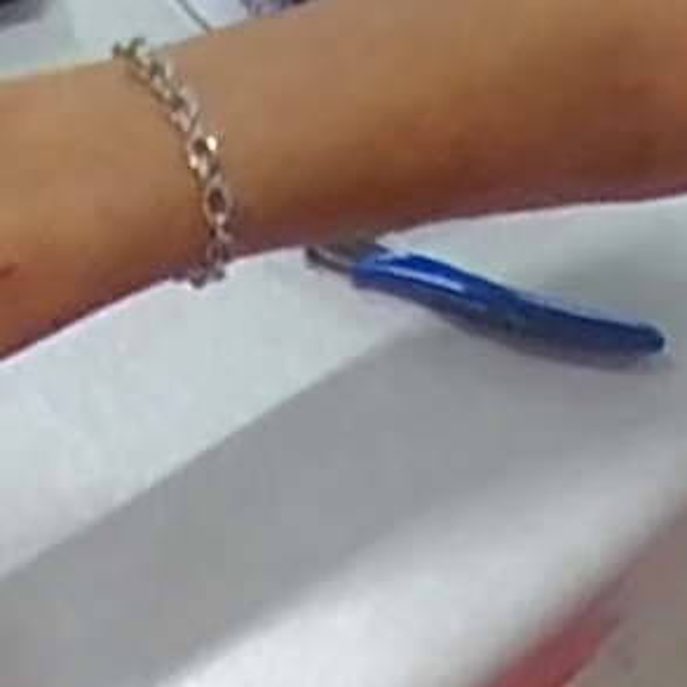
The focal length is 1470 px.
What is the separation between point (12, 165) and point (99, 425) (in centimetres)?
19.2

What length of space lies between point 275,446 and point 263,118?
0.181 m

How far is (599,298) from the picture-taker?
18.45 inches

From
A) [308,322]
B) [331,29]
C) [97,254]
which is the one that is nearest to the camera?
[97,254]

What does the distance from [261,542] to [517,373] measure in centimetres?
9.7

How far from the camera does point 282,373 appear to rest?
17.85 inches

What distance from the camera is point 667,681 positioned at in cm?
132.3

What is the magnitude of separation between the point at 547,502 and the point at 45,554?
0.148m

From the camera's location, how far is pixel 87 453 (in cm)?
43.4

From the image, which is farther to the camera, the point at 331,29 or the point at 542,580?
the point at 542,580

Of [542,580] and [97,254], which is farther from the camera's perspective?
[542,580]

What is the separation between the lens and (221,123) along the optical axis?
0.273 m

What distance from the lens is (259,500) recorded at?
0.433 m

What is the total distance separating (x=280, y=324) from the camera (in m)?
0.458

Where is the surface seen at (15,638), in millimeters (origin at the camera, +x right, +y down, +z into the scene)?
(-90, 80, 404)

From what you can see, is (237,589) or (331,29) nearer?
(331,29)

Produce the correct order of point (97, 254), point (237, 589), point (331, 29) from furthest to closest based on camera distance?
point (237, 589)
point (331, 29)
point (97, 254)

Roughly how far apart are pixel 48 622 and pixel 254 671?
0.058 metres

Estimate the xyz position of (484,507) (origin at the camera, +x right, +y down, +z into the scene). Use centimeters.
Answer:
(4.1, 4.8, 44.2)

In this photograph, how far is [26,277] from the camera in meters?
0.250

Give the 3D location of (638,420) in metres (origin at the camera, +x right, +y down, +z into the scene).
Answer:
(0.089, 0.023, 0.459)

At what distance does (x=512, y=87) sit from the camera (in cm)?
30.4

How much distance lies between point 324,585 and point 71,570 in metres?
0.071
